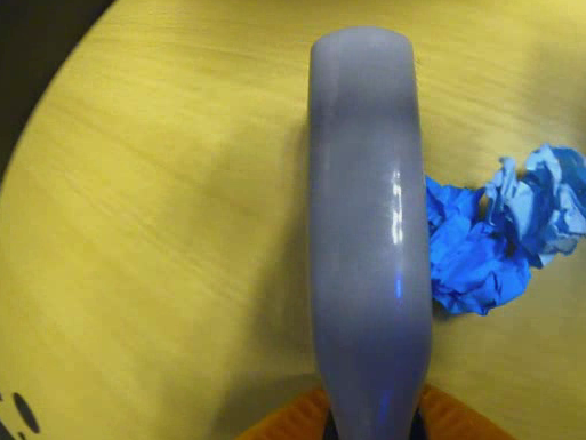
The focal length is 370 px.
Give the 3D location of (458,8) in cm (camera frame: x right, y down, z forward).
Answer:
(8.4, -13.5, 15.6)

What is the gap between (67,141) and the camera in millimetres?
233

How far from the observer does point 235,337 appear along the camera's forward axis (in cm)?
15.9

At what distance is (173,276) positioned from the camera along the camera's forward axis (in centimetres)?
17.7

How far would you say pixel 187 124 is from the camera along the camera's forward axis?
0.192 m

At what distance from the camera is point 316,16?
0.182m

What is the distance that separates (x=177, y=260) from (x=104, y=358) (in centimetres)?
9.3

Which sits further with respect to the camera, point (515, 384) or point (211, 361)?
point (211, 361)

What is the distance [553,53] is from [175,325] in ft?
0.817

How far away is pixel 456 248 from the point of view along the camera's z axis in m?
0.113

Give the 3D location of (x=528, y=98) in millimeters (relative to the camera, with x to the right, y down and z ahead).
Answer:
(105, -66, 134)

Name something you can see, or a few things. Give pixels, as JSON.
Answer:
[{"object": "yellow desktop", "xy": [159, 182]}, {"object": "small grey broom", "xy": [367, 239]}]

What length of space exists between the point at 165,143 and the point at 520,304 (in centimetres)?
19.9

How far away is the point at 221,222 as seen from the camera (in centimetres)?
17.2

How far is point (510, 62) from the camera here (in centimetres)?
14.0

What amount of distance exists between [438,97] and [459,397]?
15.1 cm

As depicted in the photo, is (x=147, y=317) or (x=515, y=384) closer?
(x=515, y=384)
